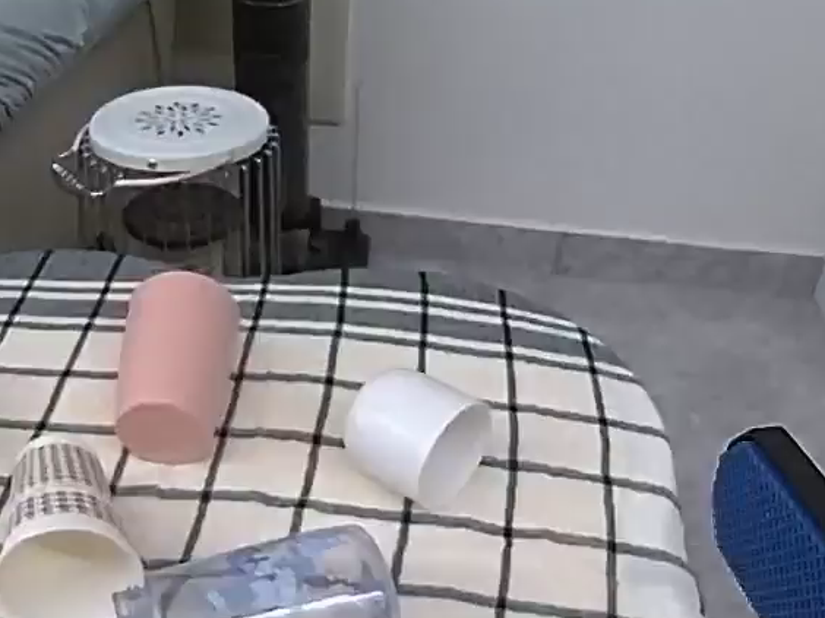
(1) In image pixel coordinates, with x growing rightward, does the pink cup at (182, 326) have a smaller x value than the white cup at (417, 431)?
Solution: yes
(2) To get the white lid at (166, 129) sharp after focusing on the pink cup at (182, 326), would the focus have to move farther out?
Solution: yes
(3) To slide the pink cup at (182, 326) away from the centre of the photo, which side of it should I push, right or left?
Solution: right
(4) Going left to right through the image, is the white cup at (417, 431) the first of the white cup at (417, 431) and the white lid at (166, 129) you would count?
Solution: no
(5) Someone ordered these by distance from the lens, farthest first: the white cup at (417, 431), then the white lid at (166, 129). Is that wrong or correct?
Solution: wrong
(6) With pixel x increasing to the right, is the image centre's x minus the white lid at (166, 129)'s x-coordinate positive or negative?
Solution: positive
